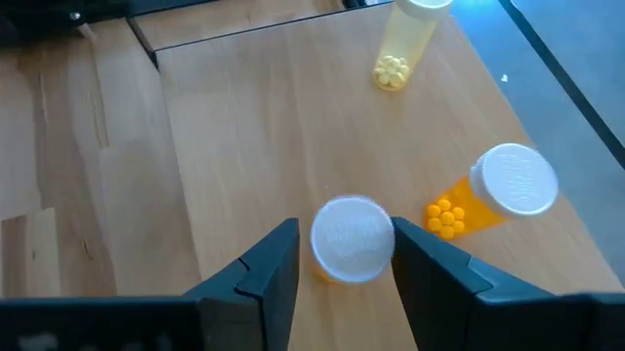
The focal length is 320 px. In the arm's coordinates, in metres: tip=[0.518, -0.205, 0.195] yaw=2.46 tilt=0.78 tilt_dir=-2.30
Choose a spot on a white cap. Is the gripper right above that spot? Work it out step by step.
White cap: at (353, 239)
Going straight down, the gripper lands at: (349, 229)
Offset right in the image ≈ 0.000 m
Offset up in the image ≈ -0.006 m
Image right, in the arm's axes = (cos(yaw), sin(yaw)) = (cos(2.46), sin(2.46)) = (-0.777, 0.630)
Image up, in the arm's axes = (-sin(yaw), cos(yaw)) = (-0.630, -0.777)
Move = offset right × image right + offset up × image up = 0.000 × (-0.777, 0.630) + (-0.006) × (-0.630, -0.777) = (0.004, 0.005) m
New position = tip + move = (0.518, -0.205) + (0.004, 0.005) = (0.522, -0.200) m
Length of the move = √(0.004² + 0.005²) = 0.006 m
Lined up (within 0.02 m)? 0.006 < 0.02, so yes
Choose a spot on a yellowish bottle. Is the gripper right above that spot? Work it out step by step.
Yellowish bottle: at (402, 39)
Going straight down, the gripper lands at: (349, 229)
Offset right in the image ≈ 0.032 m
Offset up in the image ≈ 0.098 m
Image right, in the arm's axes = (cos(yaw), sin(yaw)) = (cos(2.46), sin(2.46)) = (-0.777, 0.630)
Image up, in the arm's axes = (-sin(yaw), cos(yaw)) = (-0.630, -0.777)
Move = offset right × image right + offset up × image up = 0.032 × (-0.777, 0.630) + 0.098 × (-0.630, -0.777) = (-0.087, -0.056) m
New position = tip + move = (0.518, -0.205) + (-0.087, -0.056) = (0.431, -0.261) m
Length of the move = √((-0.087)² + (-0.056)²) = 0.103 m
Lined up (within 0.02 m)? 0.103 ≥ 0.02, so no
